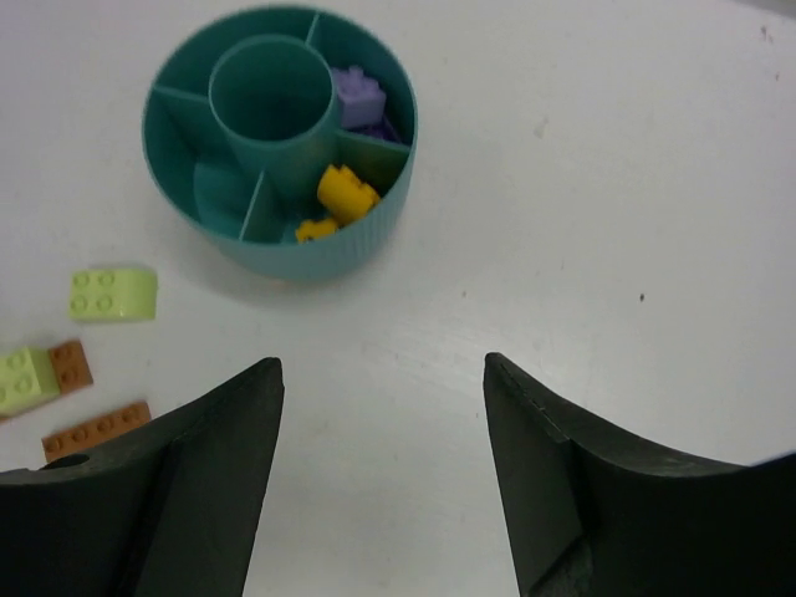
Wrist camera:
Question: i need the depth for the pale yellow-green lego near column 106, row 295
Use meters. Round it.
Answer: 0.32 meters

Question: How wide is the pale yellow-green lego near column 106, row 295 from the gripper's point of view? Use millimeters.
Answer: 34 millimeters

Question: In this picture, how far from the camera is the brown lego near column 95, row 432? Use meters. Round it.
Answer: 0.31 meters

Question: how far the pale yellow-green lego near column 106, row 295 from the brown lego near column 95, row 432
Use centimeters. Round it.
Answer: 9 centimeters

